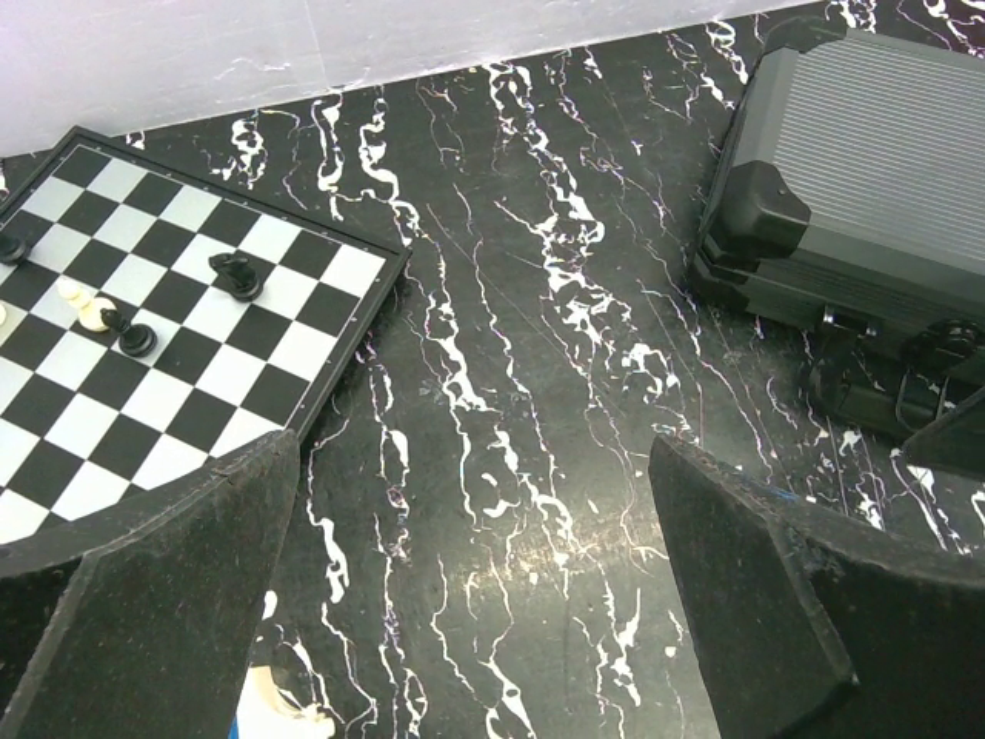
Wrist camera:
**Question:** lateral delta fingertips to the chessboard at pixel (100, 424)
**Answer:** 25.0cm left

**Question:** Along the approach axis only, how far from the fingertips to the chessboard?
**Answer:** around 14.5cm

